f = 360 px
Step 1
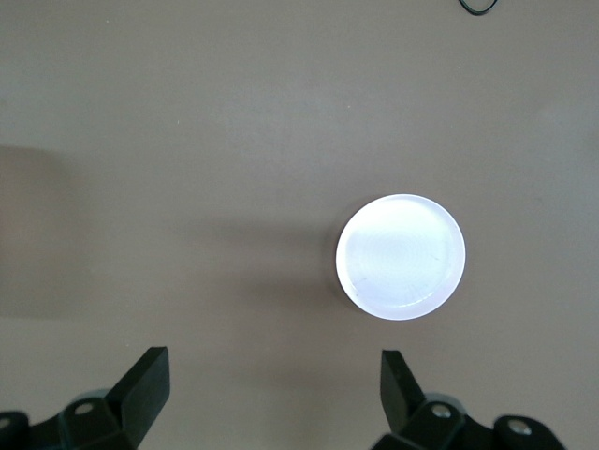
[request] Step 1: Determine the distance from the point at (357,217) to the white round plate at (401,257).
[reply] 8.9 cm
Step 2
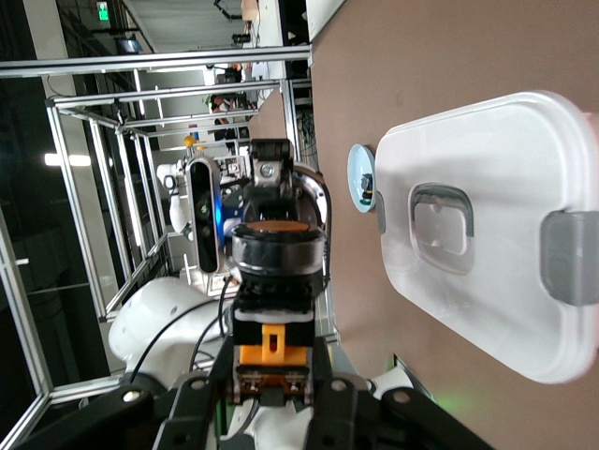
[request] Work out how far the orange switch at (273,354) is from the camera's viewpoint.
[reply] 13.6 cm
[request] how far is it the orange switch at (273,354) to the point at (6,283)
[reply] 162.4 cm
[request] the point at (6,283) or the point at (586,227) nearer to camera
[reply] the point at (586,227)
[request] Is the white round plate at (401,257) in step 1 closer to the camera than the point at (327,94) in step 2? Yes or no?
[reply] yes
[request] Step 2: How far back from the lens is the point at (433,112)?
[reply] 63.2 cm
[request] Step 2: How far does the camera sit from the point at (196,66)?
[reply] 132.1 cm
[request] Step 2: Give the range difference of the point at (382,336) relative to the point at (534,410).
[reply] 54.4 cm
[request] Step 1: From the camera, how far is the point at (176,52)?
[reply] 49.3 cm
